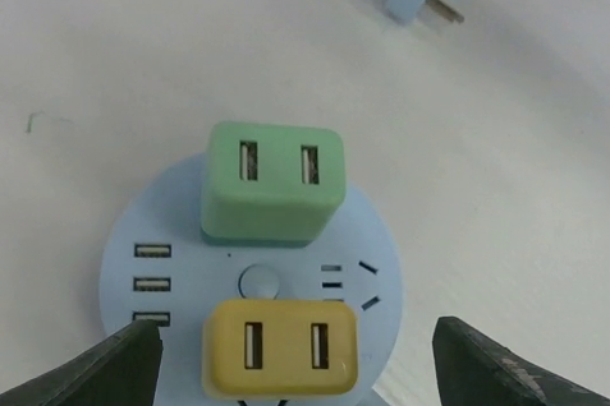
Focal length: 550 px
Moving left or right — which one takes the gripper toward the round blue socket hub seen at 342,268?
right

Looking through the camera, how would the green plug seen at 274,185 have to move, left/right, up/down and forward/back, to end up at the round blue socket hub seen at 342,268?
right 2.2 cm, down 2.4 cm, forward 4.7 cm

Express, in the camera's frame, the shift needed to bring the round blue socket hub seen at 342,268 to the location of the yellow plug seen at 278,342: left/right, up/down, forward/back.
left 2.1 cm, down 1.9 cm, back 5.7 cm

